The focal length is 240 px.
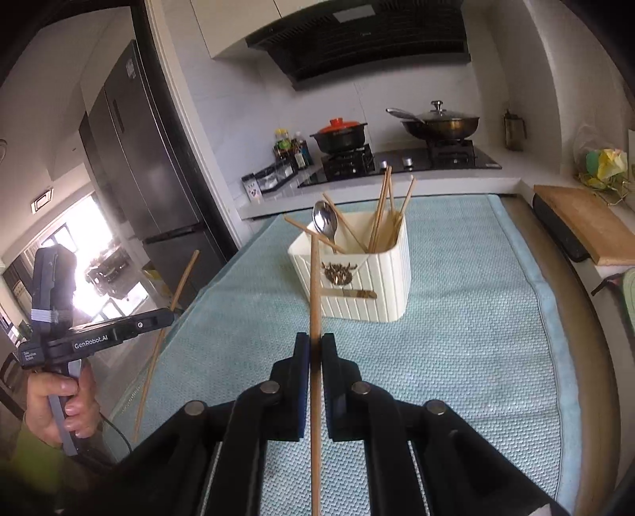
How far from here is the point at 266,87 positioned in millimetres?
1055

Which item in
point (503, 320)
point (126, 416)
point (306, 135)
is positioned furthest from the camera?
point (306, 135)

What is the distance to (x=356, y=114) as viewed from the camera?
3.380 ft

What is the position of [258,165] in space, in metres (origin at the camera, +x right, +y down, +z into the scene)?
(-0.260, -0.517, 1.052)

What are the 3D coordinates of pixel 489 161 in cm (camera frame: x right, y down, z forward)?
(60.5, -39.2, 61.3)

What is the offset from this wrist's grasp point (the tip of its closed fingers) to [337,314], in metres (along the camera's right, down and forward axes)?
(0.036, 0.026, 0.255)

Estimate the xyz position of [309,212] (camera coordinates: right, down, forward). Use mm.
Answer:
(-14, -208, 800)

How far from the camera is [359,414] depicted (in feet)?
0.210

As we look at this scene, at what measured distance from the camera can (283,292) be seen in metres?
0.487

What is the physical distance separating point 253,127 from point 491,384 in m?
1.266

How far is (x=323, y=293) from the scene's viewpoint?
1.203 feet

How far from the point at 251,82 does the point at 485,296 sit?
1.344 metres

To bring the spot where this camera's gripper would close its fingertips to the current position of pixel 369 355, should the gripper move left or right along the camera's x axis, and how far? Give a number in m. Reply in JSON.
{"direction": "right", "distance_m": 0.075}

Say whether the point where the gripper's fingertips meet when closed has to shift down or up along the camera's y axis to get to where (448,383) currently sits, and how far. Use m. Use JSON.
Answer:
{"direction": "down", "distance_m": 0.095}

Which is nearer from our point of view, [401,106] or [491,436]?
[491,436]

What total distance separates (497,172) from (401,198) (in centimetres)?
33.4

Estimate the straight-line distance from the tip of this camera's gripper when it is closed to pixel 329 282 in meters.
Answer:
0.217

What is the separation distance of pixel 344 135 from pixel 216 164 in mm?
507

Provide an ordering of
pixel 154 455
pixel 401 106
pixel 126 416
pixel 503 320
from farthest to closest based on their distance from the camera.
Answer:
pixel 401 106, pixel 126 416, pixel 503 320, pixel 154 455

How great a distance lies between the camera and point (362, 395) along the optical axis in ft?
0.220

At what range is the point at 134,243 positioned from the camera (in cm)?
208.9

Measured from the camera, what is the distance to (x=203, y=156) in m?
0.763

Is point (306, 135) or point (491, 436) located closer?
point (491, 436)

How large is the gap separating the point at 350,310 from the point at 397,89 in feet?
3.676

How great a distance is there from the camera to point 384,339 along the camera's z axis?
33.3cm

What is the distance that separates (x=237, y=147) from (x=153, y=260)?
3.514ft
